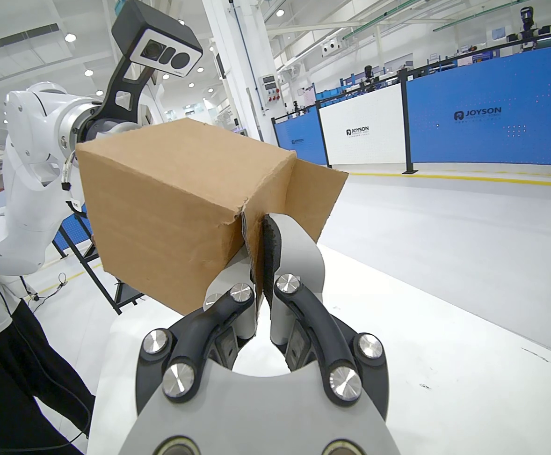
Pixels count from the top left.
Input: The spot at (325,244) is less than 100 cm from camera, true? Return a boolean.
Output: false
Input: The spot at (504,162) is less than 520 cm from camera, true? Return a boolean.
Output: true
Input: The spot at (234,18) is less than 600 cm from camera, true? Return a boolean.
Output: true
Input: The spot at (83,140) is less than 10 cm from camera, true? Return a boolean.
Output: false
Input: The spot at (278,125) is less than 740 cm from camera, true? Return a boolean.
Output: true
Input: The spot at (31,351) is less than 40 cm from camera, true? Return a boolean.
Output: false
